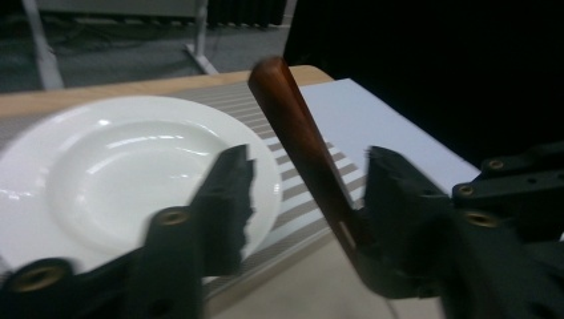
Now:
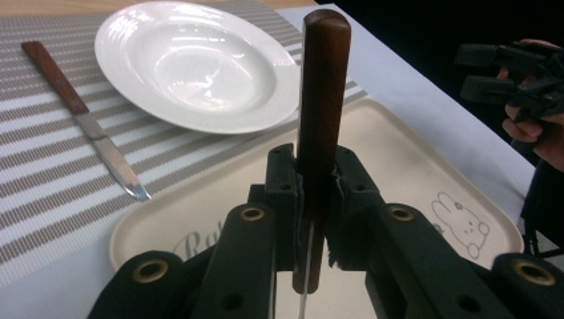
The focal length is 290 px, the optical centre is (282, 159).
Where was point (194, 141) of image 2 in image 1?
hidden
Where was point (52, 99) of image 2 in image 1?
out of view
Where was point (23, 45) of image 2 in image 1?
out of view
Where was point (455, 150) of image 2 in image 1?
hidden
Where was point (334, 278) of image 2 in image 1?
out of view
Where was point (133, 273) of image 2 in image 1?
on the gripper
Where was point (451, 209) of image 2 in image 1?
out of view
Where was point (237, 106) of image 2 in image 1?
hidden
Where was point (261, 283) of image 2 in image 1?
on the gripper
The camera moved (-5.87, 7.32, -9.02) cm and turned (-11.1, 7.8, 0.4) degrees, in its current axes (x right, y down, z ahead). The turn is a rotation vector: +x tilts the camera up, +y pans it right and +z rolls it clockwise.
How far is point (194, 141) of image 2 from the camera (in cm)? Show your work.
In image 1: hidden, so can't triangulate
Depth by eye ≈ 27.8 cm
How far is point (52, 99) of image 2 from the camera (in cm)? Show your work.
In image 1: out of view, so can't triangulate
Depth by eye ≈ 25.2 cm
